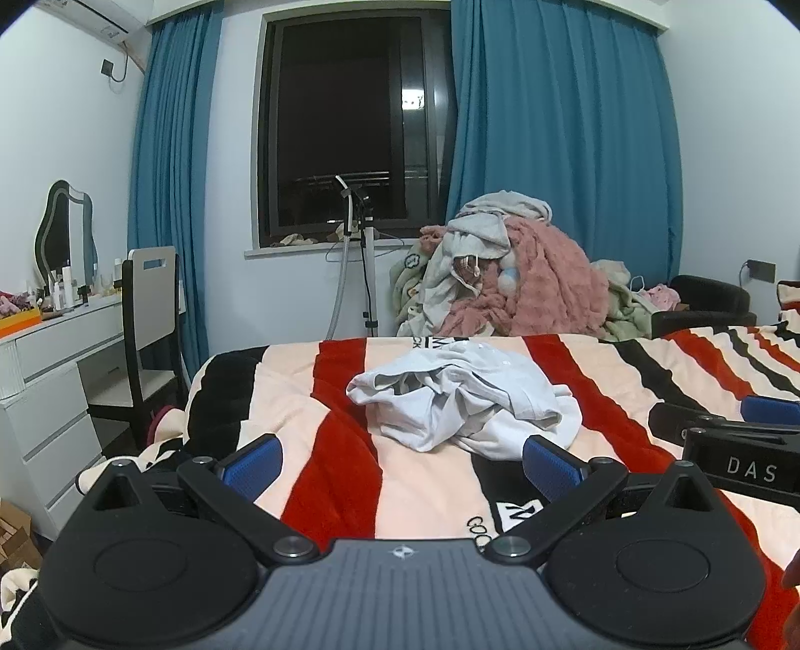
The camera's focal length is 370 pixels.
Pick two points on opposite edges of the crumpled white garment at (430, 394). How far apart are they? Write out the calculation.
Actual span ≈ 37.2 cm
Edge pixels: (347, 386), (579, 410)
Span in the image = sqrt((579 - 347)^2 + (410 - 386)^2) = 233 px
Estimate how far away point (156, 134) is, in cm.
143.1
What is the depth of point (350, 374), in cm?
72.0
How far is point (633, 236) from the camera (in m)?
1.735
